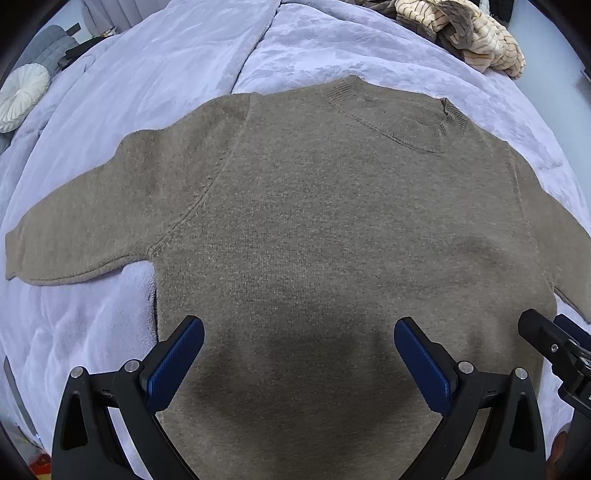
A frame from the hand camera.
| distance from camera to pixel (364, 311) (centimeters) | 13.9 |
| pixel (187, 324) z-depth (centimeters) | 9.8 |
| pixel (164, 264) distance from pixel (303, 381) (centimeters) | 12.2 |
| pixel (303, 381) camera depth (centimeters) | 12.9 |
| pixel (290, 146) distance from viewpoint (centimeters) | 16.5 |
| pixel (164, 264) camera distance (centimeters) | 14.2 |
